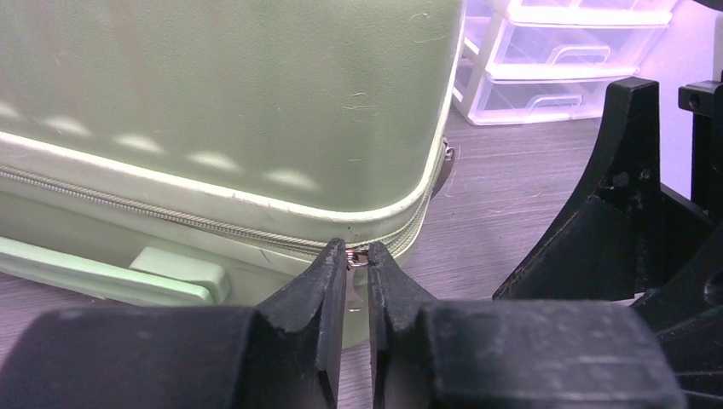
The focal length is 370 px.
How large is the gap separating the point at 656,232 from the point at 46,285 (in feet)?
1.228

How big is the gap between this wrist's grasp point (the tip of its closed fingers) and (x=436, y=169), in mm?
76

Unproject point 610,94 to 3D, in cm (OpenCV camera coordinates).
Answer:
(10.5, -4.8, 15.4)

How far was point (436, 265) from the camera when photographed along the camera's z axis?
31.9 cm

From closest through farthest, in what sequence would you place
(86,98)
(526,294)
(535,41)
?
(86,98) < (526,294) < (535,41)

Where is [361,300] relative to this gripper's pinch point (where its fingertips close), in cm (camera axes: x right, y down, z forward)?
(0.3, 2.8, 3.2)

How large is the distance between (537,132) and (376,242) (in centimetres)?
43.1

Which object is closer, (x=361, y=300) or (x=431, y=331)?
(x=431, y=331)

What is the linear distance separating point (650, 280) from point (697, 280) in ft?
0.251

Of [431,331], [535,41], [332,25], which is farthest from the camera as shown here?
[535,41]

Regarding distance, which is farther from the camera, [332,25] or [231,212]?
[231,212]

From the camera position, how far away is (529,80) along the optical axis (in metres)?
0.450

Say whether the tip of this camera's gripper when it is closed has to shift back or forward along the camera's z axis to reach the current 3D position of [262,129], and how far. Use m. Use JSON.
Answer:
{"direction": "back", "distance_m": 0.026}

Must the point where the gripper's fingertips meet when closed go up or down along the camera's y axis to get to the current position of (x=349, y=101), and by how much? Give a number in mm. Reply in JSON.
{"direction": "up", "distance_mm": 50}

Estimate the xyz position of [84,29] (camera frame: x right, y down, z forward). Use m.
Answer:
(-0.087, -0.056, 0.114)

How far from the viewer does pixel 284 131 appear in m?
0.122

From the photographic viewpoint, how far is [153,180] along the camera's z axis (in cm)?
14.6

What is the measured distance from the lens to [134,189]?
5.97 inches

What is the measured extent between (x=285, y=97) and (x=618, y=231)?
15.1 cm

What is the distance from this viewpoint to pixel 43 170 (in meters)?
0.156

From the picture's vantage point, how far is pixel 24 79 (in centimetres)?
13.1

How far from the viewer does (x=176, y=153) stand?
13.8cm

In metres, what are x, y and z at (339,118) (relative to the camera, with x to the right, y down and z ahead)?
(-0.007, -0.028, 0.116)

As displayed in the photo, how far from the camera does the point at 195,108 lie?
0.407 ft

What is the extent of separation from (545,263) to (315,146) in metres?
0.113

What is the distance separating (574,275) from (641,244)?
0.109ft
